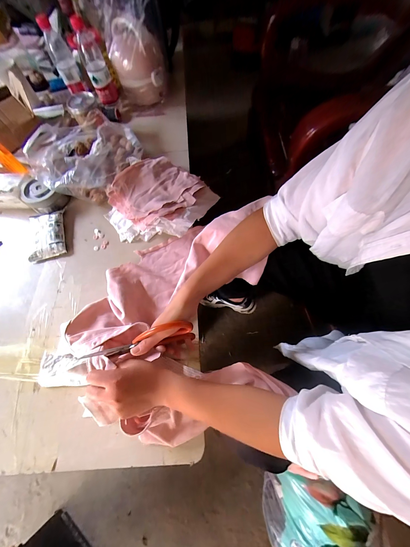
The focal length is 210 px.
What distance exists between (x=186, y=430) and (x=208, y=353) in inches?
18.42

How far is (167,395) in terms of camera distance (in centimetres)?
33.0

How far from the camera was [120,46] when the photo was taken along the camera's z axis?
592 millimetres

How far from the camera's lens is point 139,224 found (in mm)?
506

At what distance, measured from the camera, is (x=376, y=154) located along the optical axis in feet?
0.703

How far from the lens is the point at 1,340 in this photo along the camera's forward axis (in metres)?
0.462

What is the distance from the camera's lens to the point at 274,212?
0.354m

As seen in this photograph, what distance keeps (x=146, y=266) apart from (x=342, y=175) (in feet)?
1.384

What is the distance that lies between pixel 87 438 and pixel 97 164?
0.639 meters

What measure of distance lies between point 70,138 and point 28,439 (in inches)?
29.10

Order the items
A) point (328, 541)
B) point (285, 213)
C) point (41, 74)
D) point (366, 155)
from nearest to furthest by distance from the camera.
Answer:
point (366, 155) < point (285, 213) < point (328, 541) < point (41, 74)

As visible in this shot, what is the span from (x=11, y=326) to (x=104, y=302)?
0.225 m

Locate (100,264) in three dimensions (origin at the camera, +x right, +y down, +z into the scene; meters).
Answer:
(-0.270, -0.023, 0.531)

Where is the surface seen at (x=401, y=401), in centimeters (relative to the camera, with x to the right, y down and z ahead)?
(17.3, 11.3, 18.0)

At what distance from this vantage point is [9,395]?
421 millimetres

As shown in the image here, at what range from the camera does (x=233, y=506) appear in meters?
0.679

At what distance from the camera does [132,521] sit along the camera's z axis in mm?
673

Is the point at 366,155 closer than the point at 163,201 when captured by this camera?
Yes

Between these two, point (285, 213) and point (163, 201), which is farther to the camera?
point (163, 201)

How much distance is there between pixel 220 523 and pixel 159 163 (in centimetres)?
113.8

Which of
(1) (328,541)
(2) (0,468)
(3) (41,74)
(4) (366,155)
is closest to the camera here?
(4) (366,155)

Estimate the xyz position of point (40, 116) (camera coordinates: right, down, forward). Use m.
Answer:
(-0.532, -0.508, 0.664)

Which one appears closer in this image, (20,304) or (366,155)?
(366,155)
